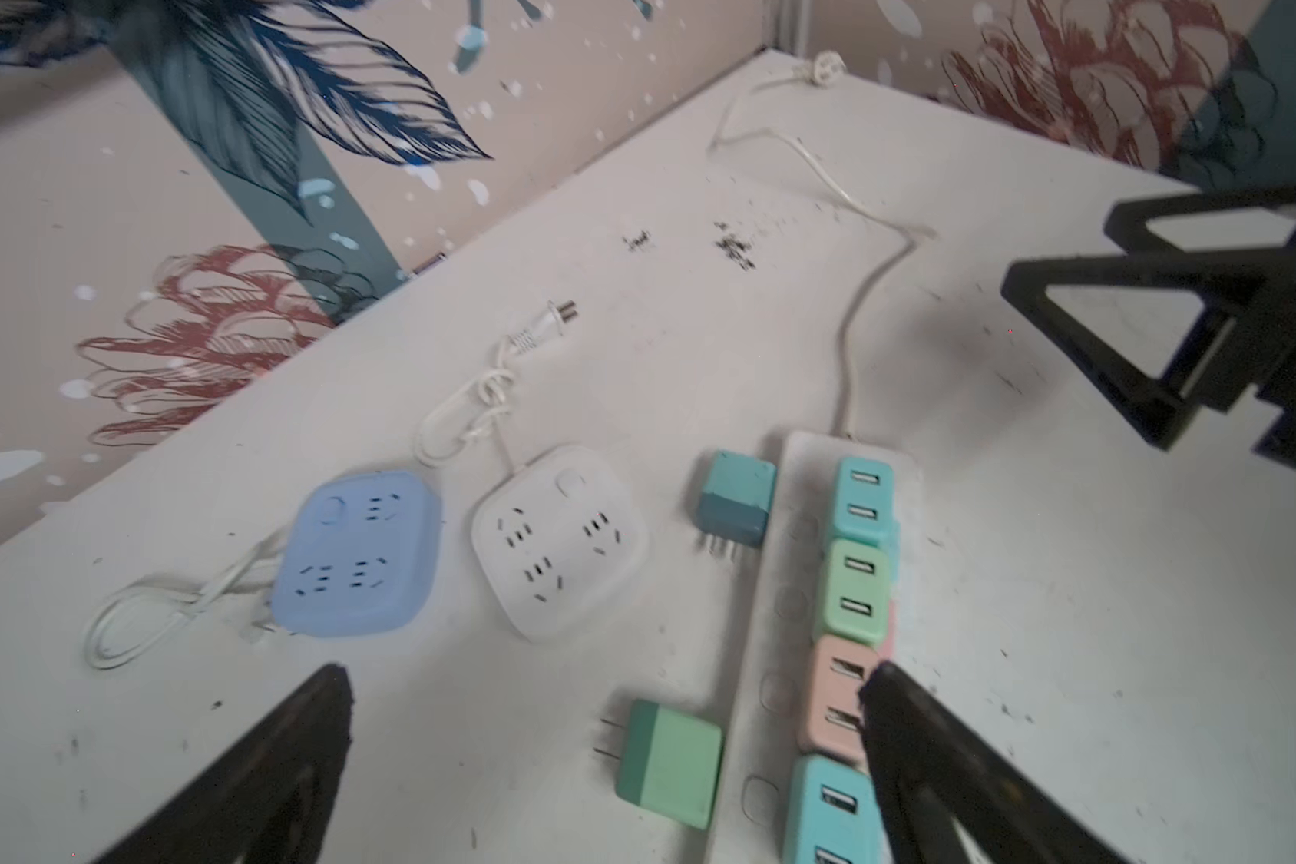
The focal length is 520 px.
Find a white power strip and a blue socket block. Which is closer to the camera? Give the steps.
White power strip: pixel (762, 753), depth ≈ 24.2 cm
Blue socket block: pixel (737, 494), depth ≈ 31.6 cm
Comparison: 24.2 < 31.6
Closer: white power strip
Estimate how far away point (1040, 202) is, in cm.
43.4
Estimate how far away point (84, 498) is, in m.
0.452
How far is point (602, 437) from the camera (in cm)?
38.8
